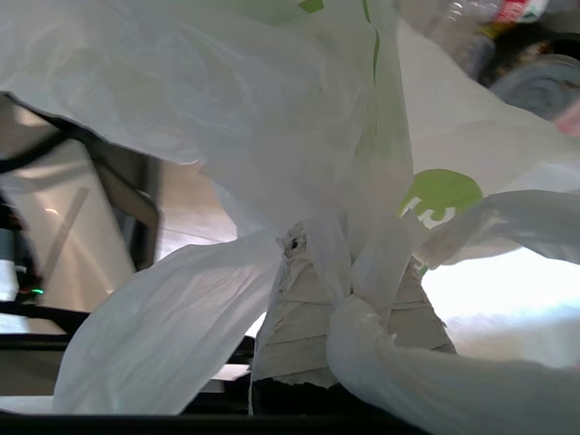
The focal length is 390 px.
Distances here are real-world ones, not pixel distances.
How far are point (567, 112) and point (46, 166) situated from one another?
69.6 centimetres

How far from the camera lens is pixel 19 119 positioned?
34.6 cm

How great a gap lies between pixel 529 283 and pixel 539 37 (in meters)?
0.820

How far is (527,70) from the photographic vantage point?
524 mm

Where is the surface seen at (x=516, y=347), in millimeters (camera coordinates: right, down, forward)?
(887, 509, 1483)

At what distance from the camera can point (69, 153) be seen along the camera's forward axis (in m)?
0.386

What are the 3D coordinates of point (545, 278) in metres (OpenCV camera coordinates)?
(0.736, 0.174, 1.088)

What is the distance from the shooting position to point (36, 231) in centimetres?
44.6

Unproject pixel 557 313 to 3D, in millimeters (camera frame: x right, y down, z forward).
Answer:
(910, 327, 1282)

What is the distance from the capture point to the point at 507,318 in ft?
4.248

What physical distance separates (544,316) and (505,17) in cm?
115.6

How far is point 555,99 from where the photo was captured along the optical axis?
1.823 feet

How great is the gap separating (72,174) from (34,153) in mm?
40

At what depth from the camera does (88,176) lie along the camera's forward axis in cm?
41.5

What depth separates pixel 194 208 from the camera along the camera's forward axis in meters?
0.784

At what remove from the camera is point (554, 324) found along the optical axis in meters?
1.337

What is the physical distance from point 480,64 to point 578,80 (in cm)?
13.4

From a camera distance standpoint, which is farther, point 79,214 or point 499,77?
point 499,77
